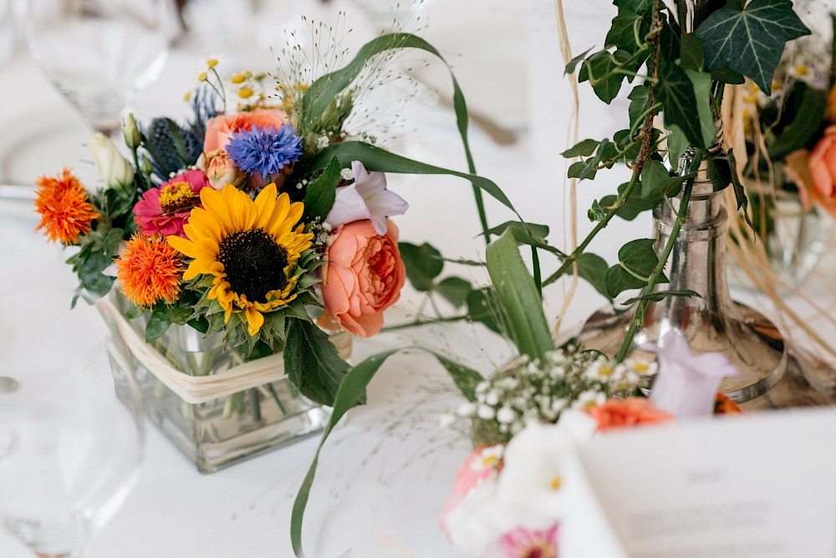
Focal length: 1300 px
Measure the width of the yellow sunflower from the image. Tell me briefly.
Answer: 70 millimetres or so.
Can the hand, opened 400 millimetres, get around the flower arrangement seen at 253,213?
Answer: yep
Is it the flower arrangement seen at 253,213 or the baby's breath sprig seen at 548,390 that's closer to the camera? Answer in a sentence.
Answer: The baby's breath sprig is nearer the lens.
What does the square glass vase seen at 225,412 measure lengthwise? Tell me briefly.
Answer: Around 137 millimetres long.
